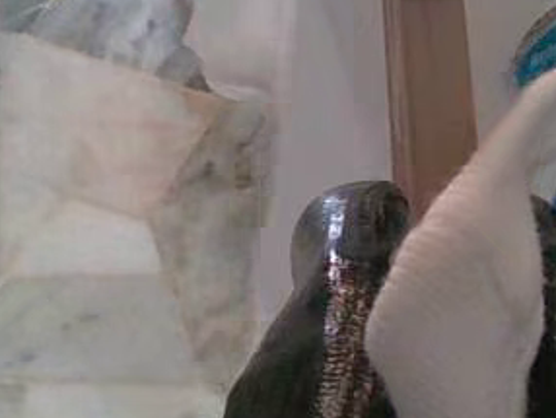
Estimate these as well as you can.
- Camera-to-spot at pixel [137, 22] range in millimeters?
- Judging by eye, the spot at pixel [137, 22] is 1103 millimeters from the camera.
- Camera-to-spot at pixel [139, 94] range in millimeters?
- Judging by eye, the spot at pixel [139, 94] is 1028 millimeters from the camera.
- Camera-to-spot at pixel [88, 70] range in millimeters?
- Judging by eye, the spot at pixel [88, 70] is 1051 millimeters from the camera.
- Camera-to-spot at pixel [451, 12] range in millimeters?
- Judging by eye, the spot at pixel [451, 12] is 111 millimeters from the camera.
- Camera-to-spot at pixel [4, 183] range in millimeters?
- Judging by eye, the spot at pixel [4, 183] is 949 millimeters from the camera.
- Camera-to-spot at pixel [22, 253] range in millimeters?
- Judging by eye, the spot at pixel [22, 253] is 896 millimeters from the camera.
